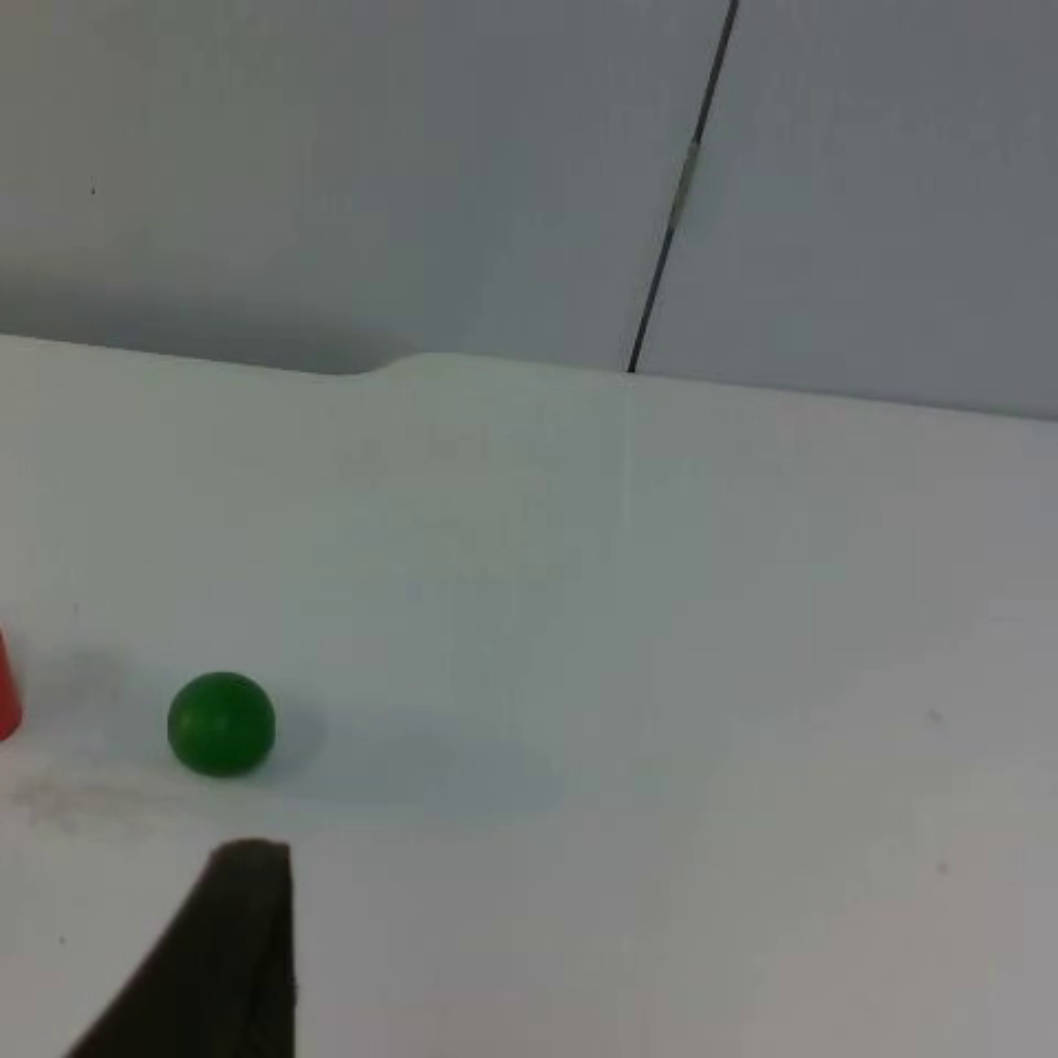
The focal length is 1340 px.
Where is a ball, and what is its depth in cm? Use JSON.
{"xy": [223, 710], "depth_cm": 53.4}
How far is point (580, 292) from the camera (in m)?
0.686
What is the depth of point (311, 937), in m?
0.513
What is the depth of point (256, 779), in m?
0.556
